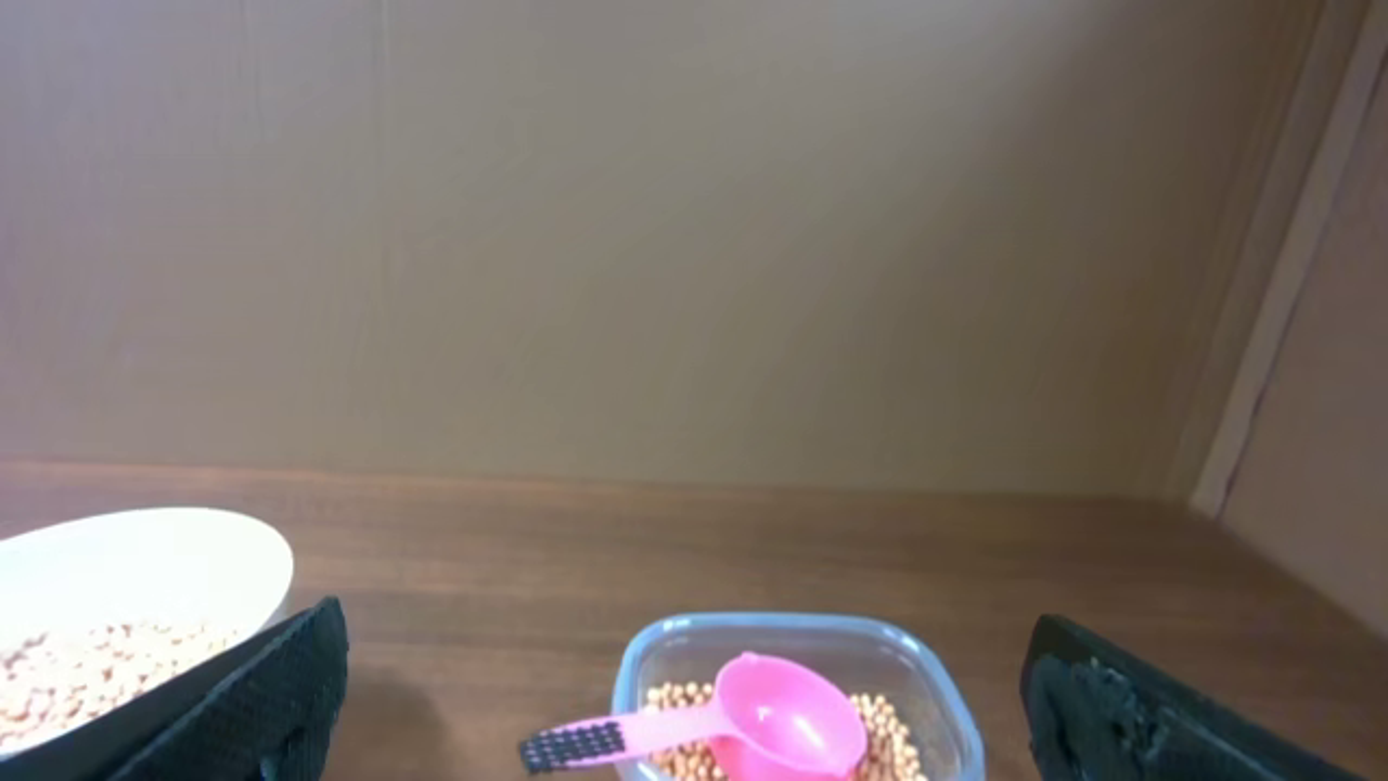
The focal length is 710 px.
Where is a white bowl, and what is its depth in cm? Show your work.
Location: (170, 565)
Edges: (143, 511), (147, 619)
Apparent size = √((147 - 143)² + (619 - 511)²) = 108 px
Real size ≈ 5.9 cm
Depth = focal length · real size / apparent size = 710 · 5.9 / 108 = 38.8 cm
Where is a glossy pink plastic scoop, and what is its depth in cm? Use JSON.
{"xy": [777, 725], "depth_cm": 34.8}
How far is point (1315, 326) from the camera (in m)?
0.585
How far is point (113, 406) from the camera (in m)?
0.621
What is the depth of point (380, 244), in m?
0.584
